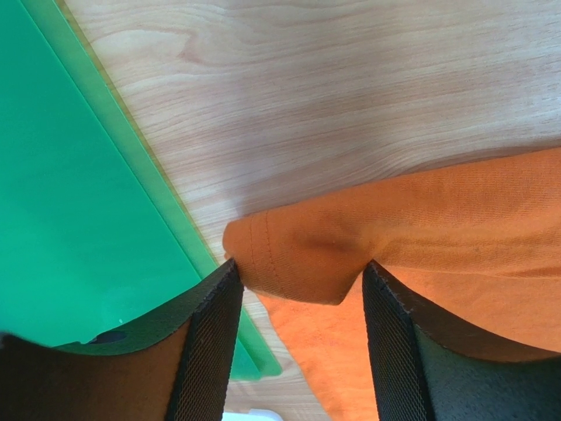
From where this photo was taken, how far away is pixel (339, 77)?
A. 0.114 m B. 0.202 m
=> A. 0.114 m
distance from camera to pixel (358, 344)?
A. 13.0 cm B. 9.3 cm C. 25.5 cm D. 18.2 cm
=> D. 18.2 cm
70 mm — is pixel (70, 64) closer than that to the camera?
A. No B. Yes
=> A. No
